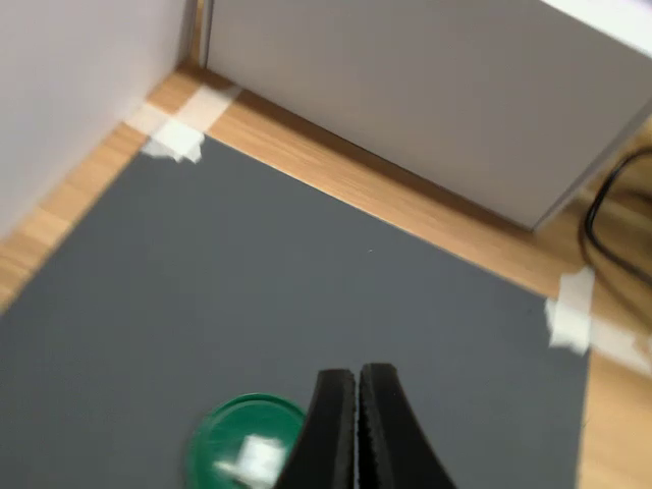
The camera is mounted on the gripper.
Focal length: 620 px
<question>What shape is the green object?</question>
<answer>The green object is round.</answer>
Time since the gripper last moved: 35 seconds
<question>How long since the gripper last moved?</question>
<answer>The gripper last moved 35 seconds ago.</answer>
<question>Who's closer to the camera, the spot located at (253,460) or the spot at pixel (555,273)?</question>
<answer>The spot located at (253,460).</answer>
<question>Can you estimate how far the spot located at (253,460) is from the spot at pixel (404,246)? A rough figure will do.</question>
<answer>208 mm.</answer>
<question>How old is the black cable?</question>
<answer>The photo can't show how old the black cable is.</answer>
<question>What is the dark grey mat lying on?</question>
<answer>A wooden surface</answer>
